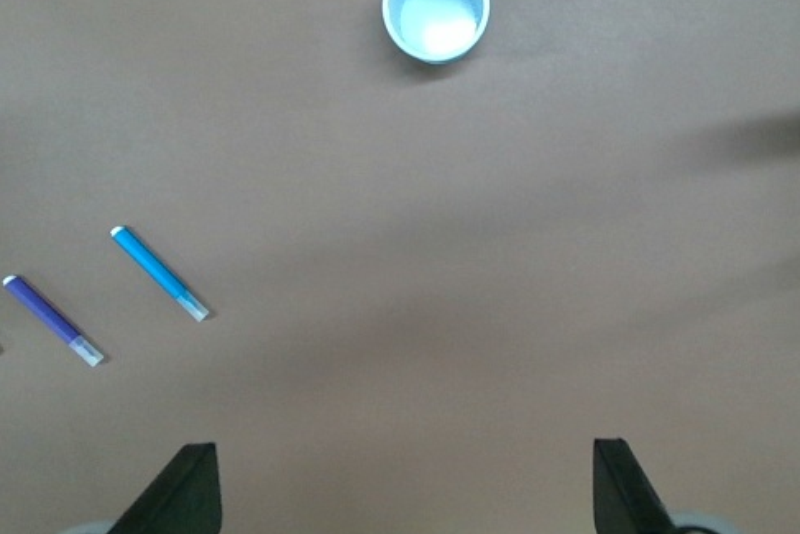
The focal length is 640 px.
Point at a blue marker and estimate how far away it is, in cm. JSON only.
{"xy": [125, 239], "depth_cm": 66.4}
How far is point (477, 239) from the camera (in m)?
0.659
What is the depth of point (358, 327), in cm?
68.0
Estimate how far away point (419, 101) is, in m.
0.639
